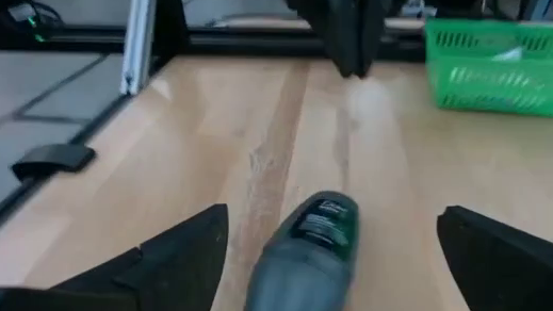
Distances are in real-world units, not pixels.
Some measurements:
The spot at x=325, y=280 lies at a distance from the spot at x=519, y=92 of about 27.3 centimetres.
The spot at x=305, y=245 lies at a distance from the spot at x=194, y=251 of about 8.6 centimetres.
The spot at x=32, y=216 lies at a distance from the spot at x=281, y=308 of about 19.6 centimetres.
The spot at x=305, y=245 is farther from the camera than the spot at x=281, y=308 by 2.3 centimetres.
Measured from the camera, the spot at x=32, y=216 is 23.9 centimetres away.
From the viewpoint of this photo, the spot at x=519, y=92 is 29.7 centimetres away.
